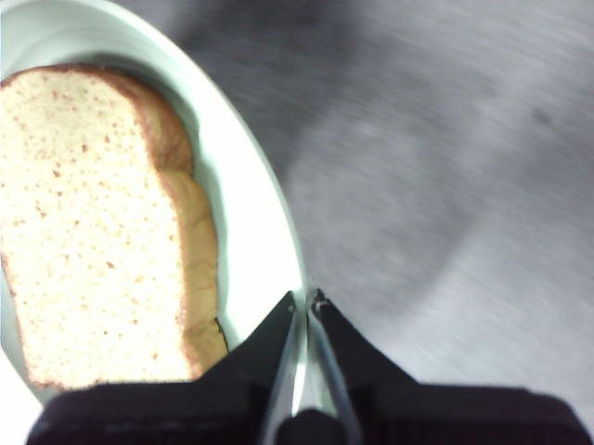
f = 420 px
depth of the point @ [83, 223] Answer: ~15.8 centimeters.
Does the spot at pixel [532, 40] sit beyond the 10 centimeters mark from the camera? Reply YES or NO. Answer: YES.
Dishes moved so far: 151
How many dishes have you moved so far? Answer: 151 dishes.
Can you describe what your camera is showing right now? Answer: My dark gripper is closed around the rim of a pale green bowl or plate that holds what looks like sliced bread, on a mottled grey surface.
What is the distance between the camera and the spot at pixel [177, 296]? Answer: ~15.0 centimeters.
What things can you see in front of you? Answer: A pale green dish, something that looks like bread, a grey surface and my gripper's dark fingers.
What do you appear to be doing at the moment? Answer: I seem to be gripping the rim of a dish, perhaps to move it.
